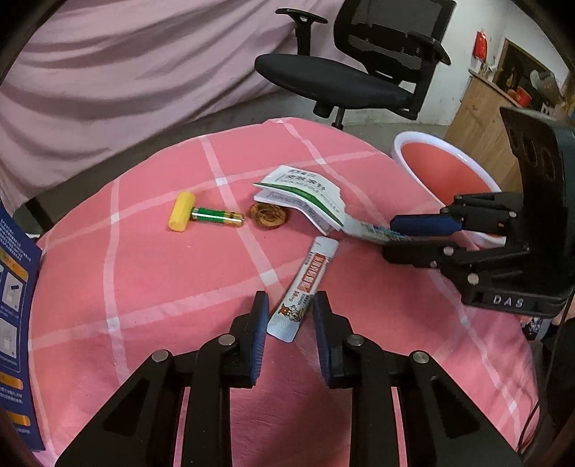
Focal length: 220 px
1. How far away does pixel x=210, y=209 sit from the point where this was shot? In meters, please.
Somewhere near 0.168 m.
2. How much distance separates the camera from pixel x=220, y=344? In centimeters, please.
7.4 cm, roughly.
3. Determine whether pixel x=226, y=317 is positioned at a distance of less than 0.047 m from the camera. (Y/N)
N.
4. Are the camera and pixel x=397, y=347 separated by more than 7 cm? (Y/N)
Y.
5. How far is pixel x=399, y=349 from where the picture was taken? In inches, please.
4.0 in.
